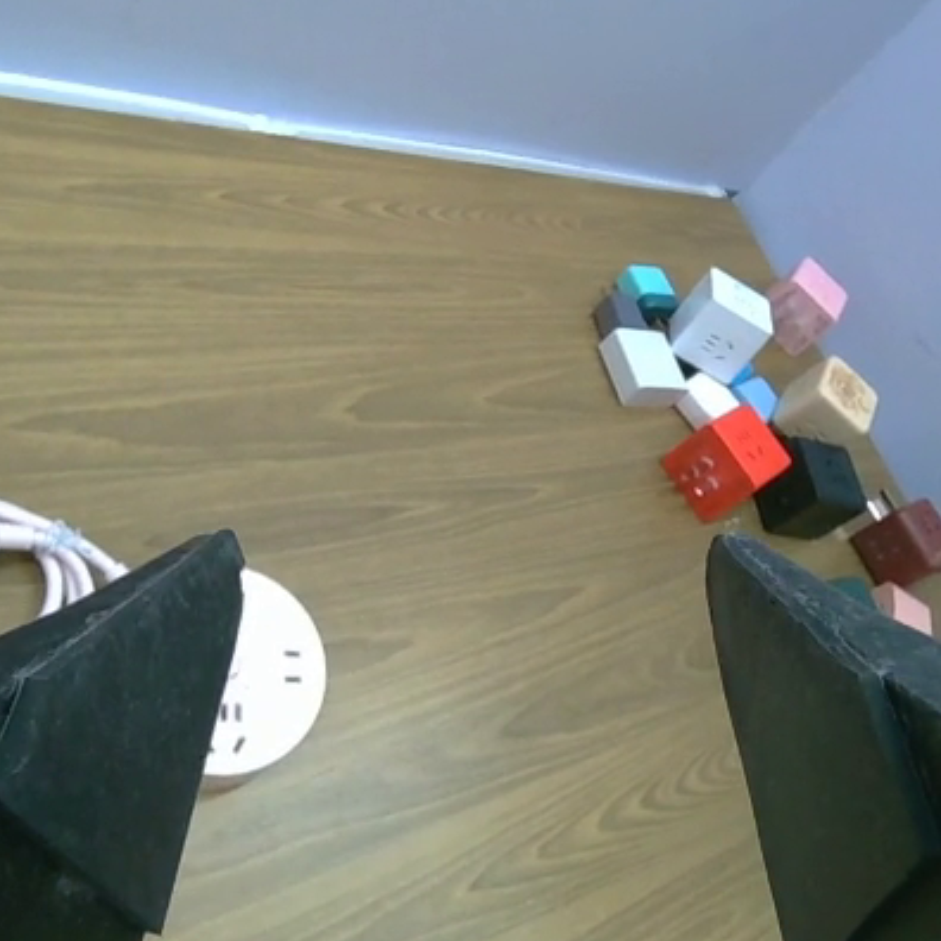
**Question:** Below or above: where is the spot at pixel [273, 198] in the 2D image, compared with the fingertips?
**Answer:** Above.

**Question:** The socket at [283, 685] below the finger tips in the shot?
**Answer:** Yes.

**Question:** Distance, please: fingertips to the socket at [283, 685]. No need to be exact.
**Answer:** 32 cm.

